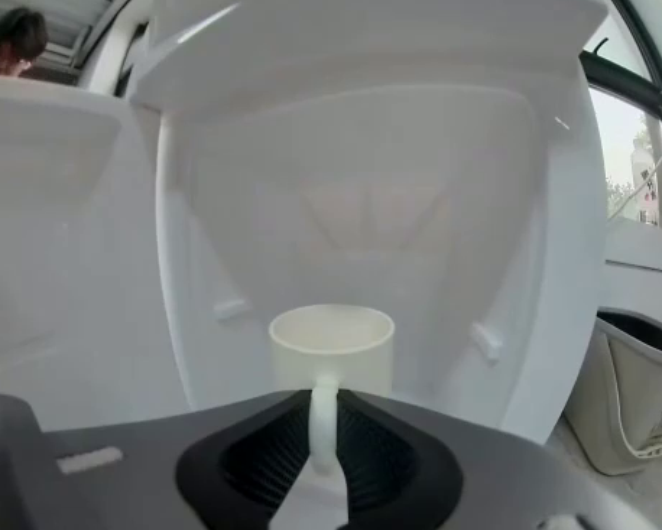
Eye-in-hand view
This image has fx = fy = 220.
Query: Which of these two is further from the camera: the spot at (456,431), the spot at (171,327)?
Result: The spot at (171,327).
Query: How much extra depth does the spot at (152,250) have over the spot at (273,429)?
Result: 10.4 centimetres.
Query: Guess how far the spot at (377,444) is from the lens.
Result: 6.6 centimetres.
Query: How far from the camera would you say the spot at (164,381) is?
Result: 17.8 centimetres.
Query: Give me the depth of the spot at (175,371).
Result: 19.0 centimetres.
Query: Measure the spot at (164,381) to the spot at (152,250), straight line.
Result: 13.9 centimetres.
